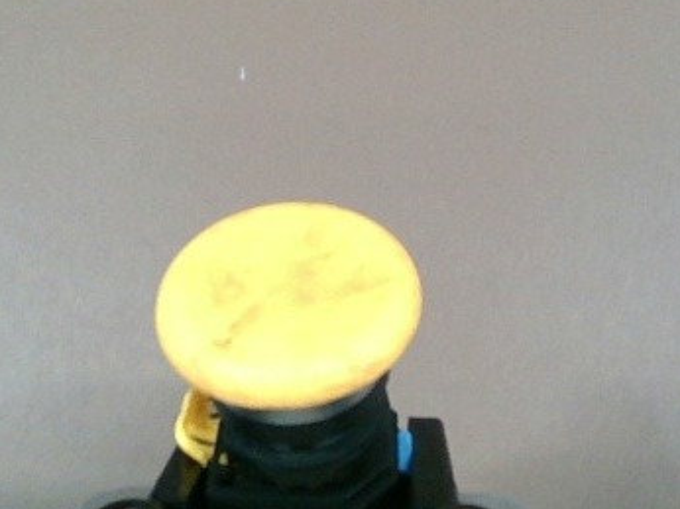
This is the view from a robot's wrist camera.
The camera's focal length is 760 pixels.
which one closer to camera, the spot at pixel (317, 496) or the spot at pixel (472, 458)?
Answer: spot at pixel (317, 496)
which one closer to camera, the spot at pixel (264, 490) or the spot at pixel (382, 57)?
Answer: spot at pixel (264, 490)
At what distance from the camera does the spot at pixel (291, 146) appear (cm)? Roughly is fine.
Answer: 30
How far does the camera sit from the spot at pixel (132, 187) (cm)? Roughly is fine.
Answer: 31
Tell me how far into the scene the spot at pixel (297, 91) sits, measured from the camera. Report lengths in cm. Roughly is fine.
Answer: 31
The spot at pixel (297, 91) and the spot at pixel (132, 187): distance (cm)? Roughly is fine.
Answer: 8
